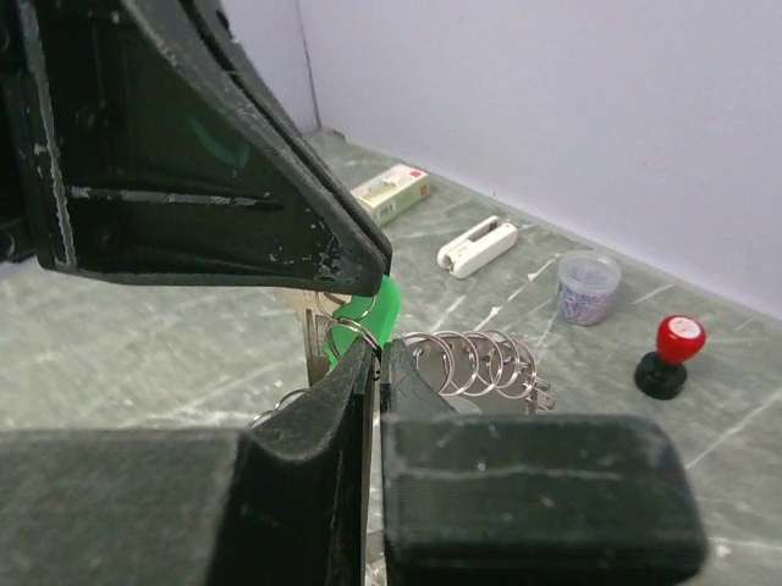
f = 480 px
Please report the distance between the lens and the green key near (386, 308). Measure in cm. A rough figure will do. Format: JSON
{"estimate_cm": 15}

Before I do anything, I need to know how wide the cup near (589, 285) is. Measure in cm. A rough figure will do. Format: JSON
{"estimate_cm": 6}

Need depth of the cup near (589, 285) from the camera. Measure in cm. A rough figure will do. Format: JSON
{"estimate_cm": 47}

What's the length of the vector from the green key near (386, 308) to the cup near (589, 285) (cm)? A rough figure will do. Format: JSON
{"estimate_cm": 38}

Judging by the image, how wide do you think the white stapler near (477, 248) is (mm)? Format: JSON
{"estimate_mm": 45}

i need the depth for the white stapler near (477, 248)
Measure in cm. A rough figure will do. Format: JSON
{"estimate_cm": 55}

